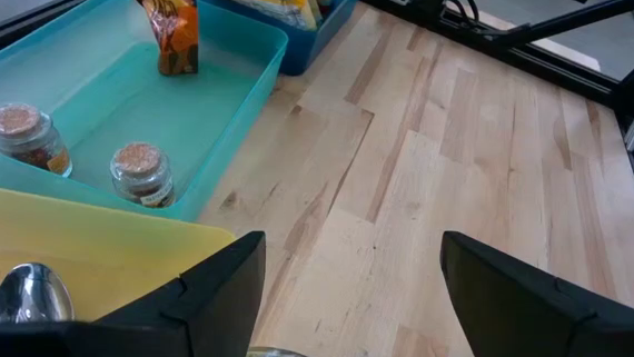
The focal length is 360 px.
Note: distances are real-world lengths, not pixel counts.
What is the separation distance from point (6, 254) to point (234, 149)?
18.5 centimetres

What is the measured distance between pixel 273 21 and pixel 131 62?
16.2cm

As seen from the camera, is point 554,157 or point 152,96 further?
point 554,157

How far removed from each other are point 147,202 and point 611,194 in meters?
0.533

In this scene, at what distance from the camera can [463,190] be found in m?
0.392

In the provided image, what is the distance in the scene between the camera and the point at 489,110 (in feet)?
1.657

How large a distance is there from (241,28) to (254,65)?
4.4cm

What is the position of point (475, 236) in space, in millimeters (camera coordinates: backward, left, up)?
(-355, -158, -58)

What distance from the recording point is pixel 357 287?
293mm

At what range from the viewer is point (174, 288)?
0.227ft

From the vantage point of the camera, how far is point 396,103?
46.4cm

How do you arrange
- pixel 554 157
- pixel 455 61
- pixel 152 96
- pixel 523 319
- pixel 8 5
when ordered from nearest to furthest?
pixel 523 319 < pixel 152 96 < pixel 8 5 < pixel 554 157 < pixel 455 61

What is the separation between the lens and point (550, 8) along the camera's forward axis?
0.941 metres

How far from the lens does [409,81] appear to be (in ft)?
1.658

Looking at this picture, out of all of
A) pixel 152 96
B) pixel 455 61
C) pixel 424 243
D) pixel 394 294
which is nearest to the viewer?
pixel 394 294

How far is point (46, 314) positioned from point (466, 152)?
0.424 metres

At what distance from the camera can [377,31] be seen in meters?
0.577

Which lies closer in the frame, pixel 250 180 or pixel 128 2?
pixel 250 180

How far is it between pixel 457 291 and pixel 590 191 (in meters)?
0.462

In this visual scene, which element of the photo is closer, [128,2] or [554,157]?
[128,2]

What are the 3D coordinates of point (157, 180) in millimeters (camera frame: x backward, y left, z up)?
(-260, 115, -2)

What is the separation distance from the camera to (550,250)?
364 mm

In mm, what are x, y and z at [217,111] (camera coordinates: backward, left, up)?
(-382, 105, 70)
